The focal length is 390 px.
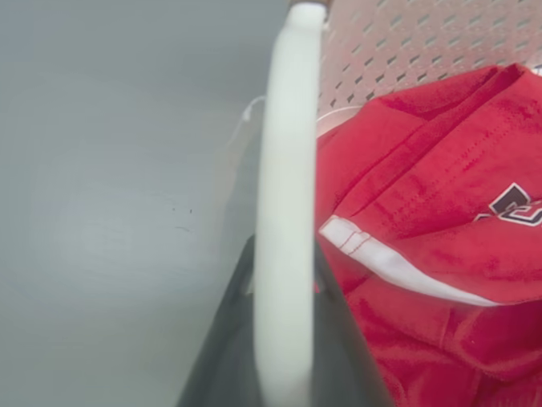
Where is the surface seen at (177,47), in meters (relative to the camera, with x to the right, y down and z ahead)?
(-0.054, -0.090, 0.232)

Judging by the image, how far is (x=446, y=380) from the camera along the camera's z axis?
17.4 cm

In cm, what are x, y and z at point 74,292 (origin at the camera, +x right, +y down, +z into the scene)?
(-10.7, 4.9, 21.6)

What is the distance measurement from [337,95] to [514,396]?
6.23 inches

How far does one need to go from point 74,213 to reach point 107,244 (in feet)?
0.083

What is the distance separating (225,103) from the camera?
23.2 cm

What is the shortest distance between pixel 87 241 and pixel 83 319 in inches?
1.68

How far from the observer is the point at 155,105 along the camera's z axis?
228 millimetres

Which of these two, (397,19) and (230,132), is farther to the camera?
(230,132)

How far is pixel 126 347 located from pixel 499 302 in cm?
19.0

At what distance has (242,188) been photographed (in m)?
0.229

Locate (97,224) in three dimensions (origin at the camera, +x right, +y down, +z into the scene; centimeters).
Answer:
(-9.6, 1.2, 22.1)

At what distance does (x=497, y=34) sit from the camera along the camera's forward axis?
0.590 feet

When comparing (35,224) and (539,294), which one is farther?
(35,224)

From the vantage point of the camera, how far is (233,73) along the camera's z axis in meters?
0.233

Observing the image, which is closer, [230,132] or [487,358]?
[487,358]

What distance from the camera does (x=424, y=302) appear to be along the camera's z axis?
0.177 m

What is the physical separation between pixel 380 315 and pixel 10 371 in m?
0.199

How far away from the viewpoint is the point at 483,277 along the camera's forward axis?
6.44 inches

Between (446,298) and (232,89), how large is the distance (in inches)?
6.35

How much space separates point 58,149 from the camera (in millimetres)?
222
